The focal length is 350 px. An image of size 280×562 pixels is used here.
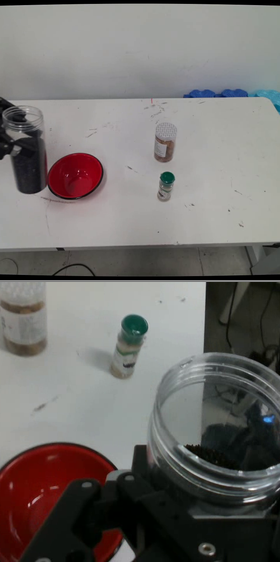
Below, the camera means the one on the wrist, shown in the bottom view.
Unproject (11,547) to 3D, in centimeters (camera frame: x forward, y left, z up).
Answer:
(38.4, 13.7, -13.5)

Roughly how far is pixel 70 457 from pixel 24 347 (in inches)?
7.73

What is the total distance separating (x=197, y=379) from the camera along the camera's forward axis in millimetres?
182

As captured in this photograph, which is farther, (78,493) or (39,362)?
(39,362)

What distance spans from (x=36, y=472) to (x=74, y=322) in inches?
11.12

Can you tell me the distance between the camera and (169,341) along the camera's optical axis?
612 millimetres

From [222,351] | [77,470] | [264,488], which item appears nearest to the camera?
[264,488]

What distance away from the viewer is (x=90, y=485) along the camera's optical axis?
140 millimetres

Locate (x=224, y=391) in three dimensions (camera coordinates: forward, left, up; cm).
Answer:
(18.7, -4.5, 1.6)

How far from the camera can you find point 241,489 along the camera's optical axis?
0.14 metres

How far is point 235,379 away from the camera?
0.18 meters

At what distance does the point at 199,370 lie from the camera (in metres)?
0.18

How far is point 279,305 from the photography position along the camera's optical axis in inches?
61.86

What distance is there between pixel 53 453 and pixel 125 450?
0.12 metres

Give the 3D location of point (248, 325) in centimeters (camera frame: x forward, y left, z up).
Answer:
(147.2, -44.9, 40.1)

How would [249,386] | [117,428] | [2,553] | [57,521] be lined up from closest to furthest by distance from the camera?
[57,521], [249,386], [2,553], [117,428]

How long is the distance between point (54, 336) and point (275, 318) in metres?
1.24

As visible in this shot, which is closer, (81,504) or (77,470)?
(81,504)

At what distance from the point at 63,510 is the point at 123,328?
1.259 feet

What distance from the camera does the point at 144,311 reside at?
63.5 cm

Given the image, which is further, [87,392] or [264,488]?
[87,392]

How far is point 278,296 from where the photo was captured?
159.8cm

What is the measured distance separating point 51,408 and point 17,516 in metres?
0.16
